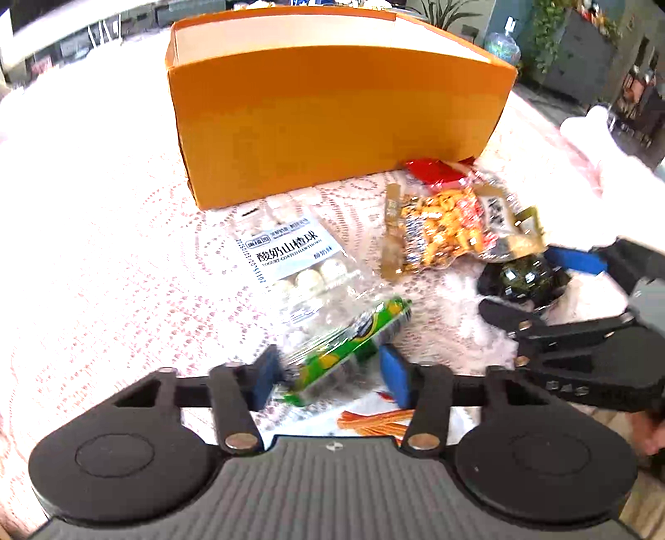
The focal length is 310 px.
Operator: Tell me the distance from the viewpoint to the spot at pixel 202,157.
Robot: 17.0cm
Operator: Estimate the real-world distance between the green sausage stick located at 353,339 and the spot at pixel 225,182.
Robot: 13.5cm
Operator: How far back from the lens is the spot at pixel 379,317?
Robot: 15.0cm
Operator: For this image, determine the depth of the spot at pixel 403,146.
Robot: 23.5cm
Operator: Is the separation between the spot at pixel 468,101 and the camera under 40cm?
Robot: yep
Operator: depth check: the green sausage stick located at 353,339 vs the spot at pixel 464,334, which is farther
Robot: the spot at pixel 464,334
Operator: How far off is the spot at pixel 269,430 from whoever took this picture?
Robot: 13.9cm
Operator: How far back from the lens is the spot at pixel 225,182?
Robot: 19.6cm
